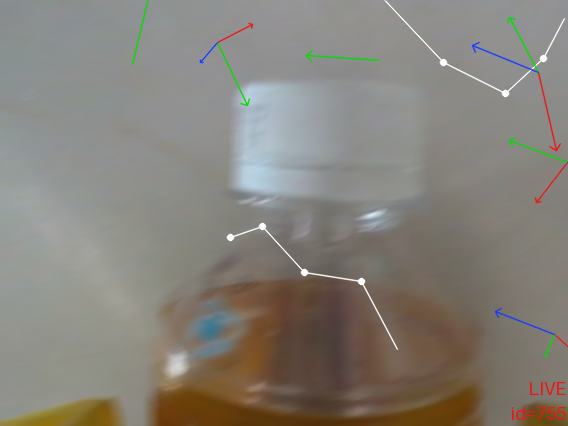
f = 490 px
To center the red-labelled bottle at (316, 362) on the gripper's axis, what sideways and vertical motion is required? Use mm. The offset is 1 mm to the left and 25 mm up.
